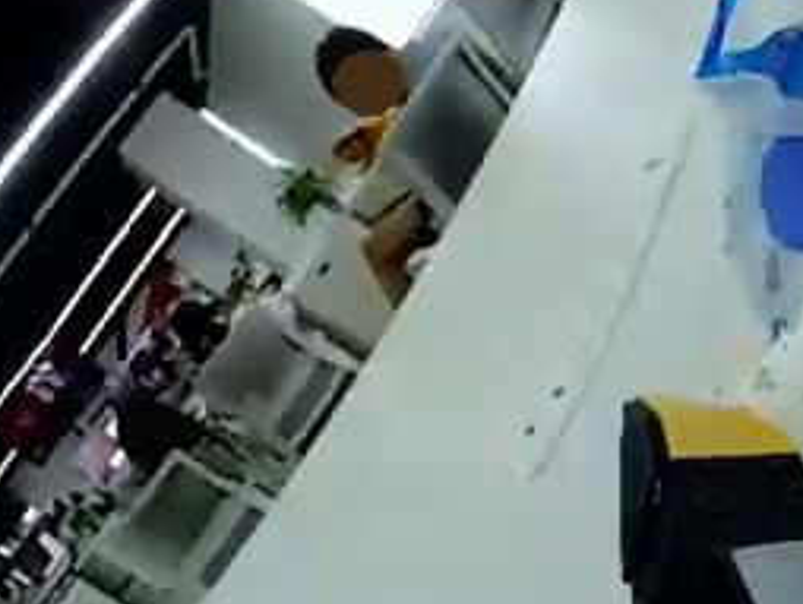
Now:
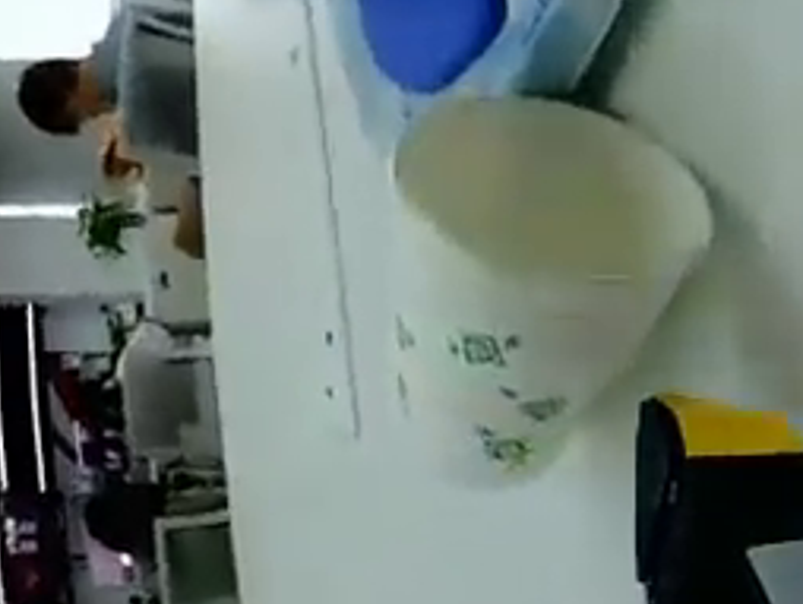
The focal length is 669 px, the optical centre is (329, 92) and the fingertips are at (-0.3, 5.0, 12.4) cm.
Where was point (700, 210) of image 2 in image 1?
out of view
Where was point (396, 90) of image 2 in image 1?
[769, 236]
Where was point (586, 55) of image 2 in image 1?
out of view
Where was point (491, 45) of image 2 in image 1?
out of view
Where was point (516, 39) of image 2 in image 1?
out of view
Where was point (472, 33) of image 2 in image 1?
out of view
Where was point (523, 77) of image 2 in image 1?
out of view
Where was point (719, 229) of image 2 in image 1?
out of view
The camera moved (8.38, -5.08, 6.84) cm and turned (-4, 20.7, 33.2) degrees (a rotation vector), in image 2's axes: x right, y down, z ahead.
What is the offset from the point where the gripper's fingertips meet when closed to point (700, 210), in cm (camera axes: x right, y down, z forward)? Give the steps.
Same point in image 1: out of view, so can't triangulate
Estimated depth ≈ 13.0 cm
Right of the camera ≈ 8.2 cm
Down from the camera ≈ 2.6 cm
Offset = (right, down, depth) - fingertips = (8.2, 2.6, 13.0) - (-0.3, 5.0, 12.4) = (8.5, -2.4, 0.6) cm
Between the fingers? no
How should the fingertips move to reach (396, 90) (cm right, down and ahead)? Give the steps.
Same point in image 1: (769, 236)
Lens distortion: too large to triangulate
Estimated depth ≈ 27.3 cm
Right of the camera = (x - centre x) · depth / focal length = (396 - 329) · 27.3 / 669 = 2.7 cm
Down from the camera = (y - centre y) · depth / focal length = (90 - 92) · 27.3 / 669 = -0.1 cm
Offset = (right, down, depth) - fingertips = (2.7, -0.1, 27.3) - (-0.3, 5.0, 12.4) = (3.0, -5.1, 14.9) cm
Between the fingers? no
